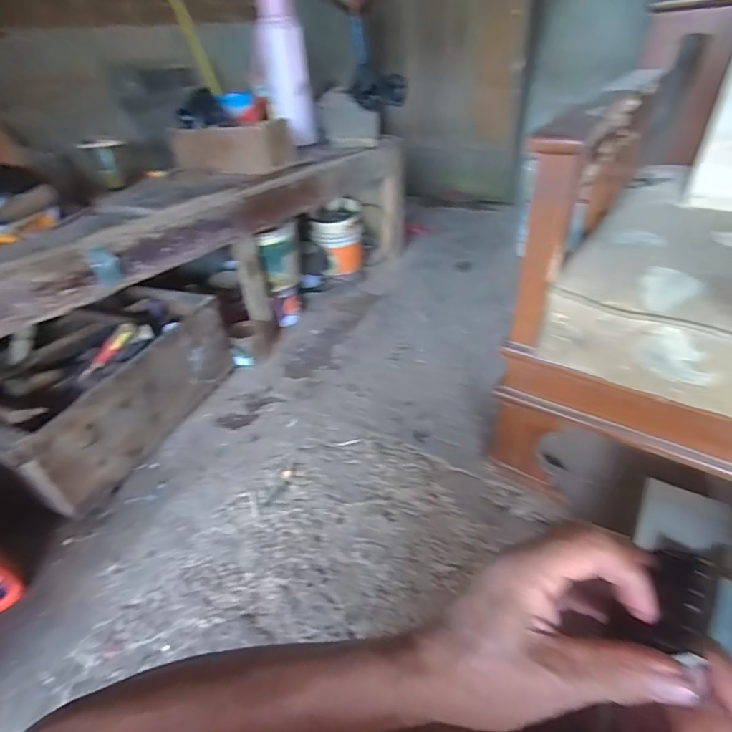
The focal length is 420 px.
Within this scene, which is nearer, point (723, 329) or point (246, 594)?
point (723, 329)

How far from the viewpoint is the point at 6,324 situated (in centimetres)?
66.3

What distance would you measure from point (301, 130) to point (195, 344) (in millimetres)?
776

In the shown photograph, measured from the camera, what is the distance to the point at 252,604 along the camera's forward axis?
67.6cm

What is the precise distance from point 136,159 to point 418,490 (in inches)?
45.95

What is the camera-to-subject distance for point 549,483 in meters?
0.78

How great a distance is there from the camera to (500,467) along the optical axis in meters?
0.81

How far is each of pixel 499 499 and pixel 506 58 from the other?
208.4 centimetres

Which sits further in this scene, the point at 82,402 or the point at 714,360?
the point at 82,402

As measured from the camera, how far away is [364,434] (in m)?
0.93

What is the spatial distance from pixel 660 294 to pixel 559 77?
160.6 centimetres

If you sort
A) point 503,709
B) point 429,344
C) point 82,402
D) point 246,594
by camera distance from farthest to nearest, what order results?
point 429,344, point 82,402, point 246,594, point 503,709

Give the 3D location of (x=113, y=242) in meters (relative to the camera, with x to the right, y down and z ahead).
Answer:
(-0.461, -0.225, 0.765)

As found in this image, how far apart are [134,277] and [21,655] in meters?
0.64

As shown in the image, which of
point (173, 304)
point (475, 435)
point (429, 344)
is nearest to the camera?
point (475, 435)

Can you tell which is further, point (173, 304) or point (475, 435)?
point (173, 304)

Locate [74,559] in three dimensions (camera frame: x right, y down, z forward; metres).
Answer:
(-0.515, 0.343, 0.742)

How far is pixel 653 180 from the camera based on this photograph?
0.78 m

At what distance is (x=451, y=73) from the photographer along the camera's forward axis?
2.02 m

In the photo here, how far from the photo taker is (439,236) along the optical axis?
5.718ft

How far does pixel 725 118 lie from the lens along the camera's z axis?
0.70 metres

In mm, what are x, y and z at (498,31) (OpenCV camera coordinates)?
(596, -1502, 1881)

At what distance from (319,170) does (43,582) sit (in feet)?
3.54
